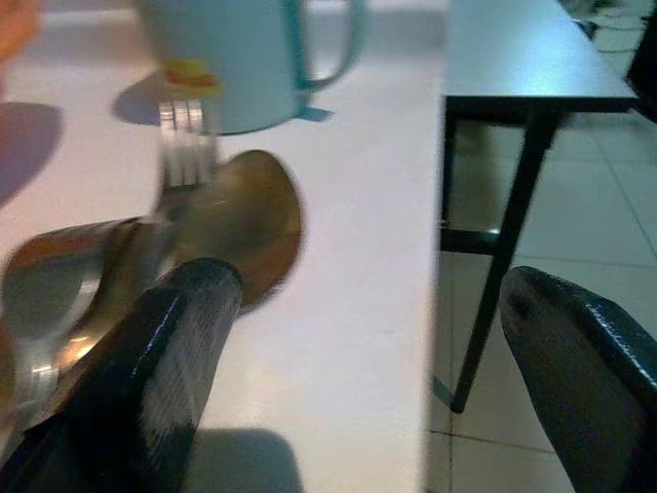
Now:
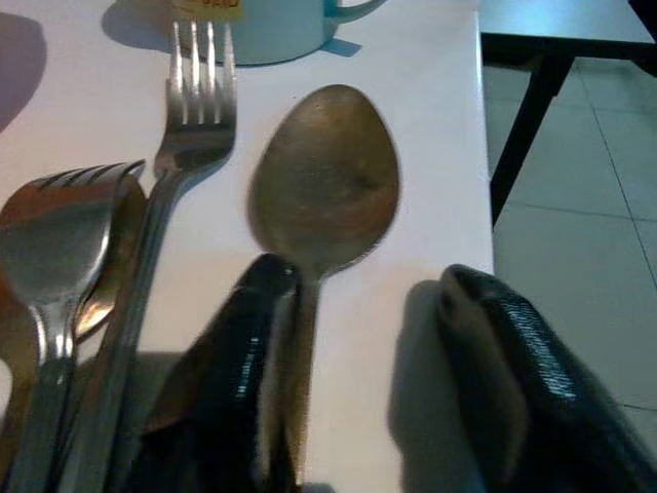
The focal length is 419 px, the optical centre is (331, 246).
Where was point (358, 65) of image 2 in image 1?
[329, 129]
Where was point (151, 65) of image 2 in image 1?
[152, 138]
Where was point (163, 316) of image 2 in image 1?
hidden
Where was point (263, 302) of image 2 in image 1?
on the gripper
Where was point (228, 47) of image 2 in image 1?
[210, 120]
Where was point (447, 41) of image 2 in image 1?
[412, 105]
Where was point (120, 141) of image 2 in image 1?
[113, 203]
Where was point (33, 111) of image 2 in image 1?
[45, 181]
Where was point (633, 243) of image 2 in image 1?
out of view
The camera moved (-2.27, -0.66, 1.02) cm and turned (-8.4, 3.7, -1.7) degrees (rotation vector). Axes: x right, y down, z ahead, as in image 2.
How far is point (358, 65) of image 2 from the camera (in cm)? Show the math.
Match in image 1: (329, 129)
Lens distortion: small
Without the rotation = (329, 129) rotated by (8.4, -3.7, 1.7) degrees = (306, 59)
Disparity in x = 306 - 358 = -52 px
Pixels from centre = 306 - 331 = -25 px
Depth = (focal length * move right - pixels from centre * move ahead) / disparity = (419 * (-2.27) - (-25) * 1.02) / (-52) = (-951.13 - (-25.5)) / (-52) = -925.63 / (-52) = 17.8 cm
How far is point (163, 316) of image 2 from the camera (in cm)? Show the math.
Match in image 1: hidden, so can't triangulate
Depth ≈ 10.2 cm
